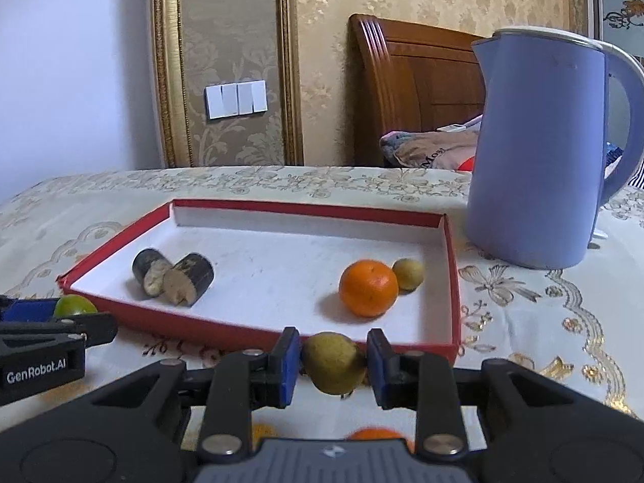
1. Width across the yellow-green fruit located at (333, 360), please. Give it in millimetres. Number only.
21
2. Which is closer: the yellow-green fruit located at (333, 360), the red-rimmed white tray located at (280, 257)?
yellow-green fruit
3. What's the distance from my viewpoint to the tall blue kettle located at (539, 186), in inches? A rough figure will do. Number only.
13
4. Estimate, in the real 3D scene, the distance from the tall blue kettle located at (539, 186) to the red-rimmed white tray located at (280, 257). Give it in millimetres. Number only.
263
